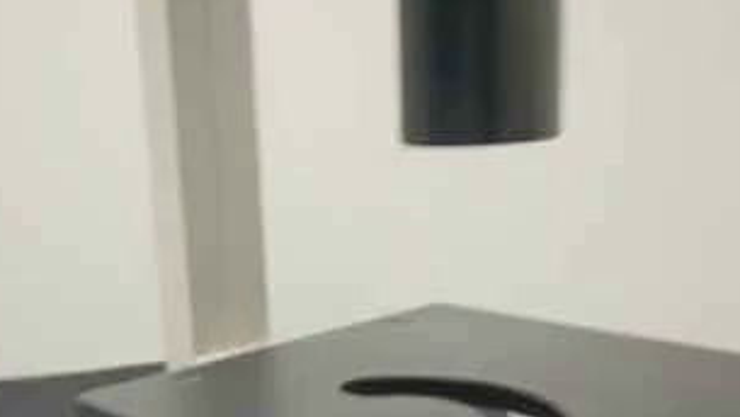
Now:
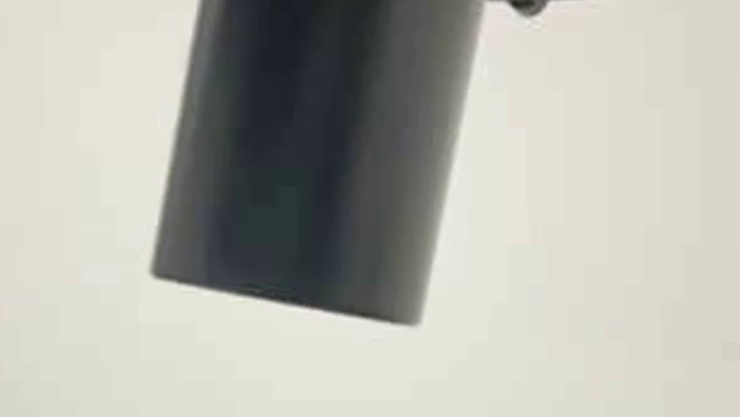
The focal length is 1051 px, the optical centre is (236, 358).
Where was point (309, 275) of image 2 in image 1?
moved
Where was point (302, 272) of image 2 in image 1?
moved
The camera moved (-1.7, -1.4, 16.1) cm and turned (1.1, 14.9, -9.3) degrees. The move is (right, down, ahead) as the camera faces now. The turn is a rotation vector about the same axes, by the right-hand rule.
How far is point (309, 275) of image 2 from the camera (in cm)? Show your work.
Same point in image 1: it moved, so can't triangulate
Depth ≈ 12.7 cm
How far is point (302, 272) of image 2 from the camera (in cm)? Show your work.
Same point in image 1: it moved, so can't triangulate
Depth ≈ 12.7 cm
